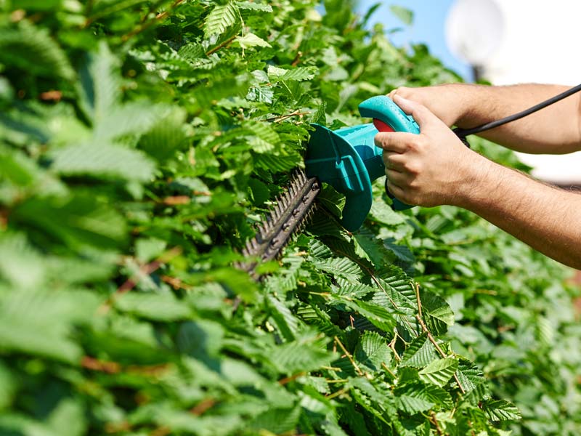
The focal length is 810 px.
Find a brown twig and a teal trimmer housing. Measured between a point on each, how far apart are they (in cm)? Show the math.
Brown twig: at (431, 337), depth: about 97.1 cm
Teal trimmer housing: at (356, 156), depth: about 94.8 cm
Offset in the image plane: about 23.4 cm
Depth offset = 97.1 - 94.8 = 2.3 cm
Straight-line distance = sqrt(offset in the image plane^2 + depth offset^2) = sqrt(23.4^2 + 2.3^2) = 23.5 cm
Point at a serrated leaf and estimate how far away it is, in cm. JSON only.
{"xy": [103, 162], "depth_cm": 66.2}
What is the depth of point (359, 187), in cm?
95.8
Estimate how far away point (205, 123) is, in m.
0.813
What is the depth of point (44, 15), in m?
0.695
